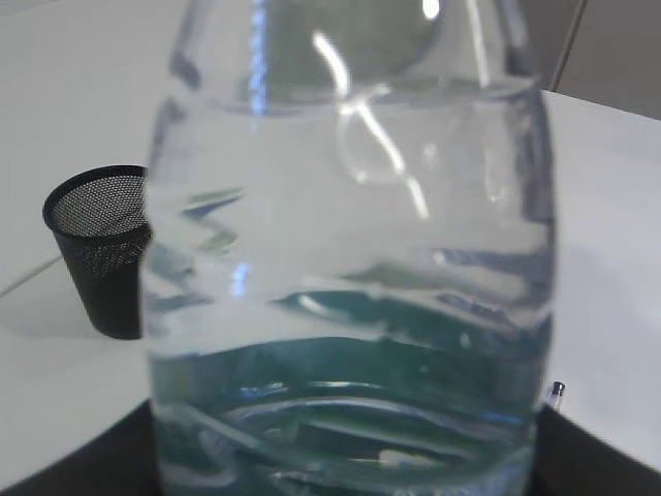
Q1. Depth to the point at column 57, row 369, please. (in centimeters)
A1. 36.3 centimeters

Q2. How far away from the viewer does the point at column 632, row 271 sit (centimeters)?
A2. 45.8 centimeters

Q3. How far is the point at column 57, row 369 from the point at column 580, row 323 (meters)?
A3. 0.397 meters

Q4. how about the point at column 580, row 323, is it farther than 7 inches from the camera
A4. yes

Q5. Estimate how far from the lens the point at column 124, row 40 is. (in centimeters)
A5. 81.4 centimeters

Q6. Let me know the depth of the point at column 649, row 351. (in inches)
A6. 15.4 inches

